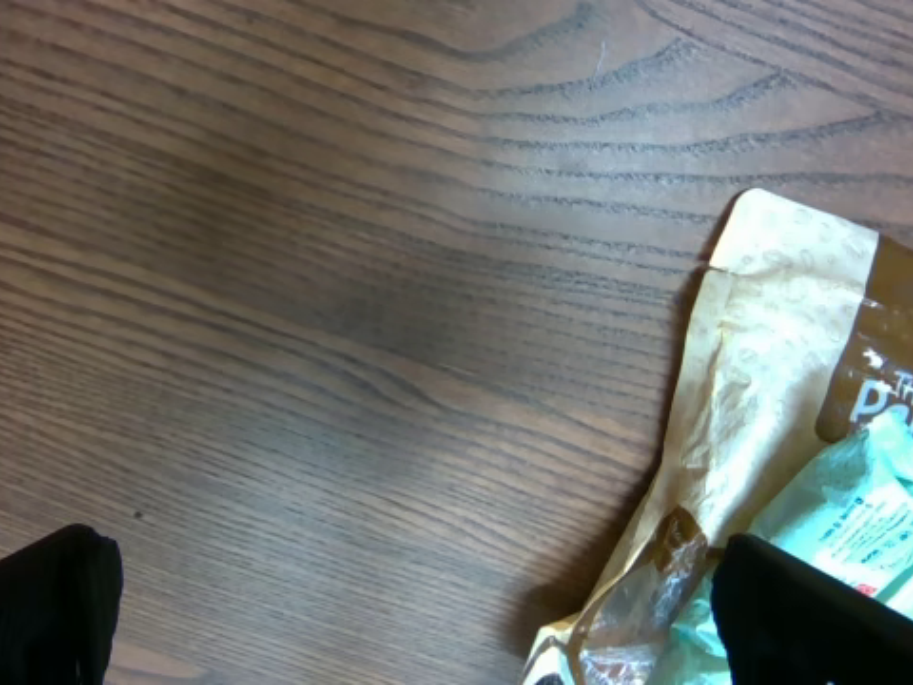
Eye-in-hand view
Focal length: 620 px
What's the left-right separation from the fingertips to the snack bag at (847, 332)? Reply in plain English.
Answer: I need to move sideways to line up with the snack bag at (847, 332), and the move is 136 millimetres to the right.
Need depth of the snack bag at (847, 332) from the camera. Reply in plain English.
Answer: From the lens, the snack bag at (847, 332) is about 188 millimetres away.
